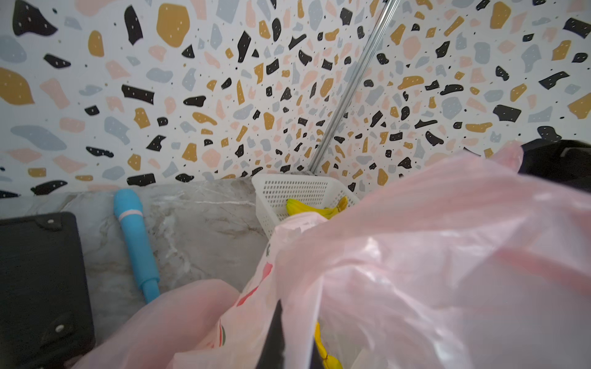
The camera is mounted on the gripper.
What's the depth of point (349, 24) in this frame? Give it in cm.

63.7 cm

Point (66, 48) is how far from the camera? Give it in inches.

12.1 in

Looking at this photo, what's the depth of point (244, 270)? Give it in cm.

43.3 cm

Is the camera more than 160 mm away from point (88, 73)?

yes

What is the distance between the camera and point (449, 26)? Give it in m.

0.618 m

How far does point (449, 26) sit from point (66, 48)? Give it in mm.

900 mm

